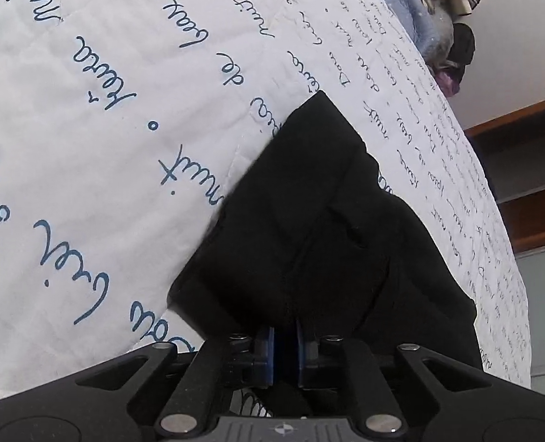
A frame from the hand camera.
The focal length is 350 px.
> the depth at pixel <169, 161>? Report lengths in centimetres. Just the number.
14
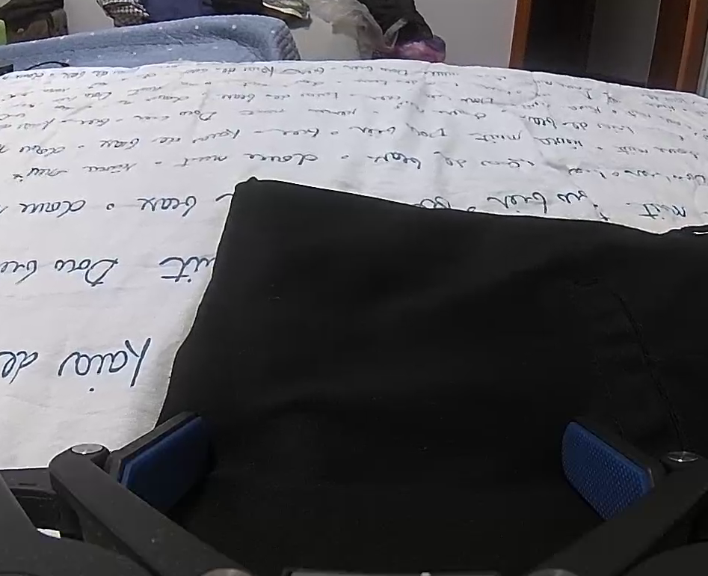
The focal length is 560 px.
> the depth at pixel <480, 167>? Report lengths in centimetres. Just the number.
35
